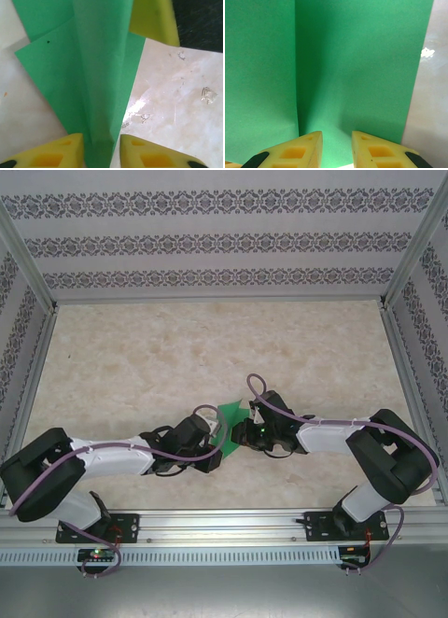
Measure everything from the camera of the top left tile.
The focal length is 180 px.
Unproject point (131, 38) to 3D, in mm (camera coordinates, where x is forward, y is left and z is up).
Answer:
(117, -13, 30)

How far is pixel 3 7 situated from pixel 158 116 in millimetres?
116

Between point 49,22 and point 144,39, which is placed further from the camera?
point 144,39

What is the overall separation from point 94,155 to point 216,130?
4.31 inches

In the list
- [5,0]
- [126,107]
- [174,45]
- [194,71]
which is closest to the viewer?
[174,45]

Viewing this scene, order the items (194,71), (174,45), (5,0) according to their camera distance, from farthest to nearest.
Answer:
(194,71), (5,0), (174,45)

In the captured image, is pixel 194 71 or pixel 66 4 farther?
pixel 194 71

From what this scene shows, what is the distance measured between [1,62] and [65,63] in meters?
0.032

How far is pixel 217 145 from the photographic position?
0.154 metres

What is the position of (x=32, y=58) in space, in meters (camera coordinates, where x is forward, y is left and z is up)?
(0.091, 0.042, 0.013)

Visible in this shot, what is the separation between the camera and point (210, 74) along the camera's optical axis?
0.152 metres

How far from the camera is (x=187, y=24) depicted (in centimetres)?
6.2

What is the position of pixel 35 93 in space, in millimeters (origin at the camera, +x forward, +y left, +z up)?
(94, 41, -5)

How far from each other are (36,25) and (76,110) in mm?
51

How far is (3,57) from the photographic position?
8.7cm

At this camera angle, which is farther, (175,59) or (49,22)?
(175,59)

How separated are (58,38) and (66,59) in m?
0.012

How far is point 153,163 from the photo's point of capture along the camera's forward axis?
7.5cm

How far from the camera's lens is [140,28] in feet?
0.240

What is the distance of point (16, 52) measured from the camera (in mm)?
89

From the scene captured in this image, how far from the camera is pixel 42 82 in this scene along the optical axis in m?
0.093

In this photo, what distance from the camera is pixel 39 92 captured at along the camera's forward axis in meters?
0.095
